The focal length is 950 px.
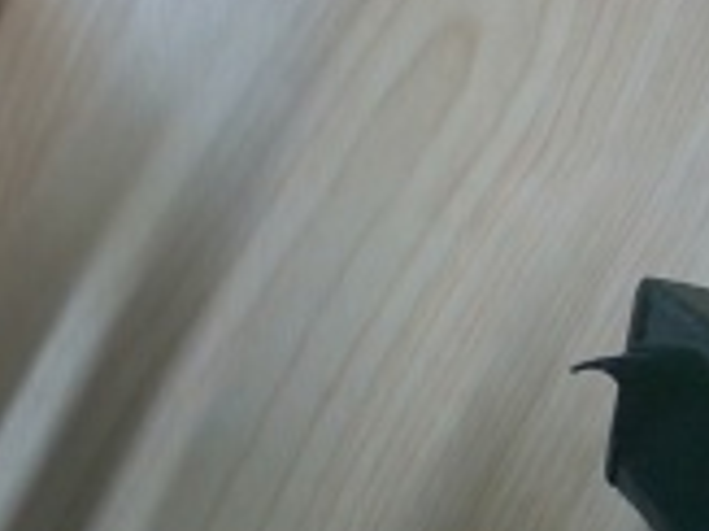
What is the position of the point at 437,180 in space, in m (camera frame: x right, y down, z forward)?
(0.011, -0.012, 0.141)

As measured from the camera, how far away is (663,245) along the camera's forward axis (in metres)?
0.138

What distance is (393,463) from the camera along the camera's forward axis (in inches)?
5.09

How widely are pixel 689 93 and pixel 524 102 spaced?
2.3cm

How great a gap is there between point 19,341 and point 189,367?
0.085 feet

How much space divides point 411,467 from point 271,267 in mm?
35

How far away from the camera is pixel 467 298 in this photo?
13.6 cm

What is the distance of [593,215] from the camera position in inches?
5.48

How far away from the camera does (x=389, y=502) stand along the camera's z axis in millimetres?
128

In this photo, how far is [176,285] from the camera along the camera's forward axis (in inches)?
5.38

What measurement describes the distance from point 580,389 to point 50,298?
7.7 cm

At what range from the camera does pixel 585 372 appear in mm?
133

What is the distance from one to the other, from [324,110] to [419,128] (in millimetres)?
14

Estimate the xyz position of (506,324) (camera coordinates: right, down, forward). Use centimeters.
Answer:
(2.1, 0.8, 13.5)

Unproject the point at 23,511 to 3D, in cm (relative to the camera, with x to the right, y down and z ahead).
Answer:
(-4.7, 3.5, 12.7)

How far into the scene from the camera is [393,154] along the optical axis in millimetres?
142

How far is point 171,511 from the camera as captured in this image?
12.7 centimetres
